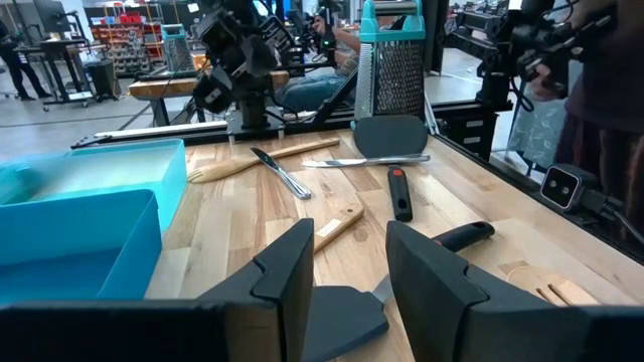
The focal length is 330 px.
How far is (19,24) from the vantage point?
12.738 feet

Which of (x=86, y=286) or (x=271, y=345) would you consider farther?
(x=86, y=286)

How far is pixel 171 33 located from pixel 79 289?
1847 mm

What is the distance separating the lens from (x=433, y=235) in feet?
1.258

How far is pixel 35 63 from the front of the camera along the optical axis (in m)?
4.439

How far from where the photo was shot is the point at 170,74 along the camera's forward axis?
71.18 inches

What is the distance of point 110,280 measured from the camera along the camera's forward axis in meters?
0.256

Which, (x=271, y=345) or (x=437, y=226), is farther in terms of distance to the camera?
(x=437, y=226)

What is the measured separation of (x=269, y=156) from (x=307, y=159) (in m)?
0.072

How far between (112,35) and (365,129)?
501.0 cm

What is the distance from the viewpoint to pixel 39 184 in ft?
1.805

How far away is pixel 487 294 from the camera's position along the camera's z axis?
0.199ft

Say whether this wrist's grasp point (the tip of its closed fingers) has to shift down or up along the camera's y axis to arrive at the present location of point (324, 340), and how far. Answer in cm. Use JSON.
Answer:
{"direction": "down", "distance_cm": 10.4}

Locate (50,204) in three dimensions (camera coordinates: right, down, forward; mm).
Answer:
(-307, 23, 361)

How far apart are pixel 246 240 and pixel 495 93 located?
76.1 centimetres

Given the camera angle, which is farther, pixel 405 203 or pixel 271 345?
pixel 405 203

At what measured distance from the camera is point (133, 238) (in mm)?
306

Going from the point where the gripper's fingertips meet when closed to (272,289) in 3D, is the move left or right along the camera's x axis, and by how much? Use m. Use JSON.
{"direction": "left", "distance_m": 0.020}

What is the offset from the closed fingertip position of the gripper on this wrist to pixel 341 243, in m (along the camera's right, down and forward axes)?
(0.010, 0.050, 0.271)

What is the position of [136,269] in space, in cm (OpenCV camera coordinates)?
(-17.7, 8.1, 30.4)

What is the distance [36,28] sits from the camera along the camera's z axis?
3.980m

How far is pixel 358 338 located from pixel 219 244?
0.688 ft

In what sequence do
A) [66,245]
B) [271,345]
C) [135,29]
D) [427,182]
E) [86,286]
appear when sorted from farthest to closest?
1. [135,29]
2. [427,182]
3. [66,245]
4. [86,286]
5. [271,345]

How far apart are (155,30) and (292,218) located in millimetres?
4815

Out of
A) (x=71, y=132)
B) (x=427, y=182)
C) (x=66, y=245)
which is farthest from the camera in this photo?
(x=71, y=132)

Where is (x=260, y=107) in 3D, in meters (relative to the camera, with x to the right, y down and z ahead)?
(-0.142, -0.170, 0.717)

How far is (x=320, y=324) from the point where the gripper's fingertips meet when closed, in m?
0.187
